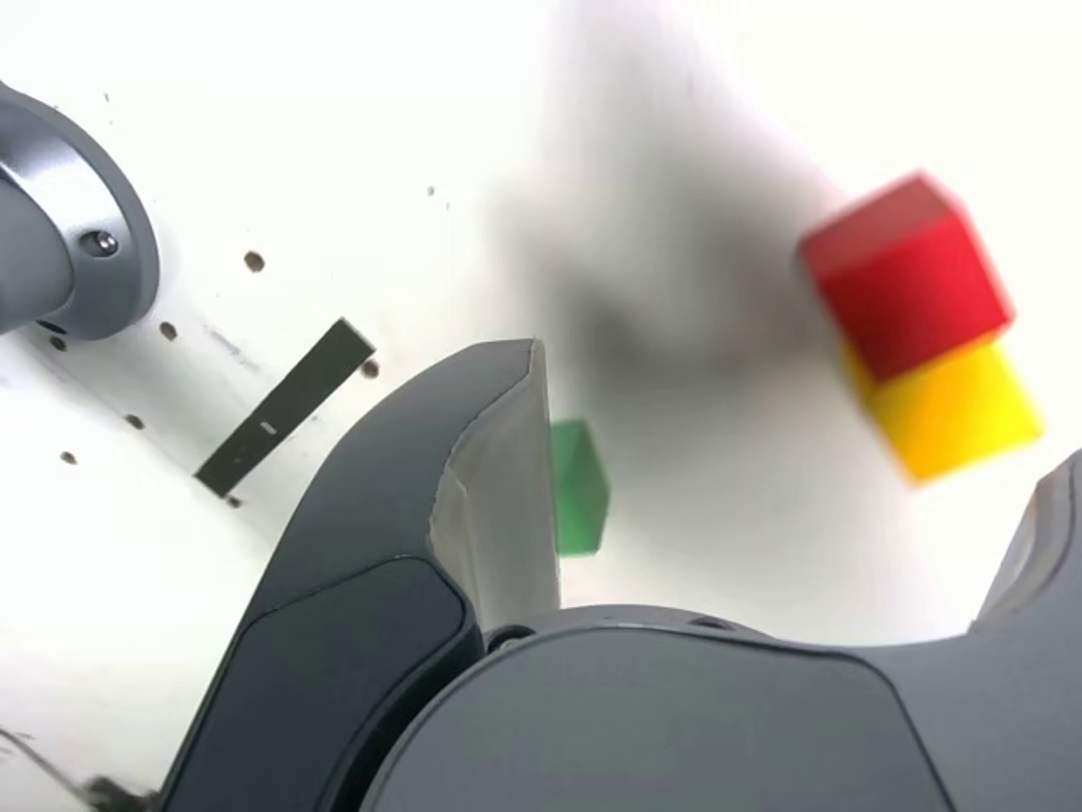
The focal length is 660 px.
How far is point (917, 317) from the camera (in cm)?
18.3
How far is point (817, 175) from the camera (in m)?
0.208
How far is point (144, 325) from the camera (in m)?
0.306
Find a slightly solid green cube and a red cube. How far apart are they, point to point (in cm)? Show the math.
Slightly solid green cube: at (580, 486), depth ≈ 25.9 cm
Red cube: at (903, 278), depth ≈ 17.9 cm
Offset across the image ≈ 10.6 cm
Depth offset = 25.9 − 17.9 = 8.0 cm
Straight-line distance = √(offset across the image² + depth offset²) = √(10.6² + 8.0²) = 13.3 cm
